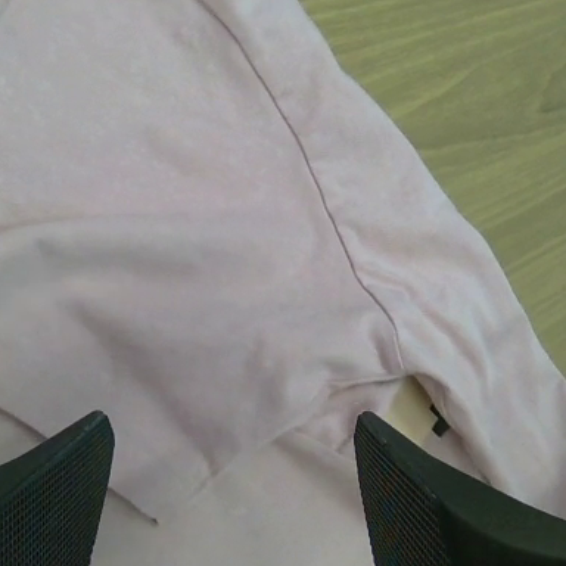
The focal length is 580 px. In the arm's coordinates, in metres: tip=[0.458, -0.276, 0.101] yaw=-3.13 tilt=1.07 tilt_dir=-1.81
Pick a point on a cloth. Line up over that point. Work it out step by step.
Cloth: pixel (134, 205)
Where the gripper would land: (149, 427)
Error right in the picture ≈ -0.009 m
Error up in the picture ≈ 0.087 m
Picture right, in the arm's axes = (cos(yaw), sin(yaw)) = (cos(-3.13), sin(-3.13)) = (-1.000, -0.012)
Picture up, in the arm's axes = (-sin(yaw), cos(yaw)) = (0.012, -1.000)
Move = error right * picture right + error up * picture up = -0.009 * (-1.000, -0.012) + 0.087 * (0.012, -1.000) = (0.010, -0.087) m
Target = tip + move = (0.458, -0.276) + (0.010, -0.087) = (0.468, -0.363) m
Length of the move = sqrt(0.010^2 + (-0.087)^2) = 0.088 m
Lined up before moving (within 0.02 m)? 0.088 >= 0.02, so no
